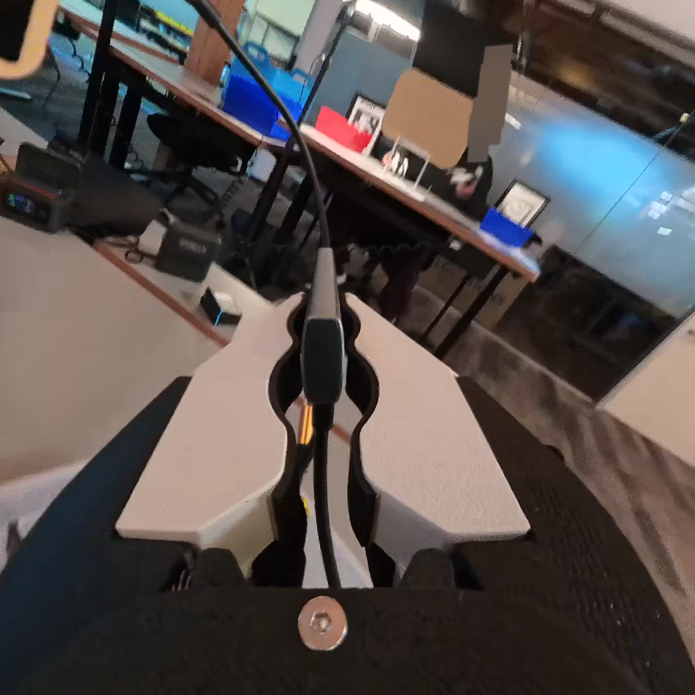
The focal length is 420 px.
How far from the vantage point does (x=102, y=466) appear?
7.4 cm

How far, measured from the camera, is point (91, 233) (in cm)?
58.8

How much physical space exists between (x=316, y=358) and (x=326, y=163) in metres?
1.809

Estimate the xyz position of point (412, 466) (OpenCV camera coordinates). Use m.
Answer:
(0.011, 0.021, 0.076)

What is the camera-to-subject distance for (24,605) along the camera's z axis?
0.179ft

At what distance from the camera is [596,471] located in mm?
2640

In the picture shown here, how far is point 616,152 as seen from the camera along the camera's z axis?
3.187 metres

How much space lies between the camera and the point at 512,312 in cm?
388.6

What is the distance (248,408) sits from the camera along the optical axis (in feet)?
0.284

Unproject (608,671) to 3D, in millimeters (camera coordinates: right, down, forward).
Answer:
(29, 36, 50)

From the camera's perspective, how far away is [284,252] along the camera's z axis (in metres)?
2.276

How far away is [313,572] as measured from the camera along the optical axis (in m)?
0.333

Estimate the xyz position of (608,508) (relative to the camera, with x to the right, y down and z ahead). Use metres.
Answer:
(1.389, 0.853, 2.345)

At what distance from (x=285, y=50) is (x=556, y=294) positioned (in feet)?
10.757
